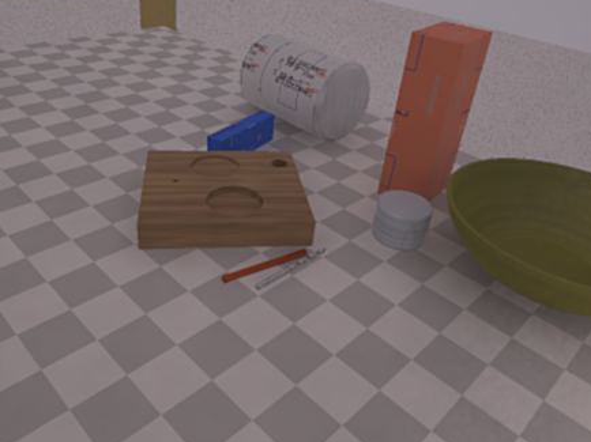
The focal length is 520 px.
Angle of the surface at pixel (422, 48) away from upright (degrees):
0
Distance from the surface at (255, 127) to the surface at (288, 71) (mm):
64
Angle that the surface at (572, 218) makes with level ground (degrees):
45
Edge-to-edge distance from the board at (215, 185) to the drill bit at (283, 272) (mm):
8
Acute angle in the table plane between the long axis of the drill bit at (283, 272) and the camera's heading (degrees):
41
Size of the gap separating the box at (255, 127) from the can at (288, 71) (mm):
16
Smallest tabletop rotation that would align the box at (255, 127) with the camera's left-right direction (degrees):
58
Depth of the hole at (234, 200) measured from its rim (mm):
6
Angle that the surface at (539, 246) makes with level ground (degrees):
0
